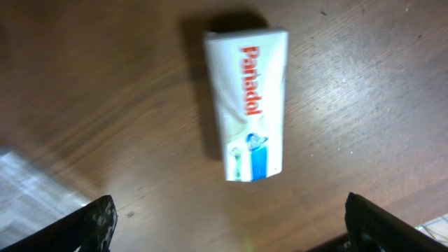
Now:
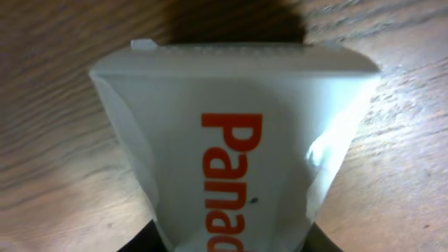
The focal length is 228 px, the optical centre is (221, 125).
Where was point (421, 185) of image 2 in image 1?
[303, 83]
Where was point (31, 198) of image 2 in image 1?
[106, 140]
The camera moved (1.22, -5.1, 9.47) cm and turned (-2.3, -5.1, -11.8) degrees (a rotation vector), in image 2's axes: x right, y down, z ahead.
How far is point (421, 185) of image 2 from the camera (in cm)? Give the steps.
Same point in image 1: (303, 83)
Lens distortion: small
Corrected for the turn = (303, 83) rotated by (2.3, 5.1, 11.8) degrees = (336, 92)
Shift in y = 92 - 185 = -93 px
Pixels from centre = 92 - 125 = -33 px
Depth = (focal length * move down - pixels from centre * move ahead) / shift = (228 * (-5.1) - (-33) * 9.47) / (-93) = (-1162.8 - (-312.51)) / (-93) = -850.29 / (-93) = 9.1 cm
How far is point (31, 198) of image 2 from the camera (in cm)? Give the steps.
Same point in image 1: (106, 140)
Lens distortion: small
Corrected for the turn = (106, 140) rotated by (2.3, 5.1, 11.8) degrees = (131, 110)
Shift in x = 131 - 31 = 100 px
Pixels from centre = 131 - 221 = -90 px
Depth = (focal length * move right - pixels from centre * move ahead) / shift = (228 * 1.22 - (-90) * 9.47) / 100 = (278.16 - (-852.3)) / 100 = 1130.46 / 100 = 11.3 cm
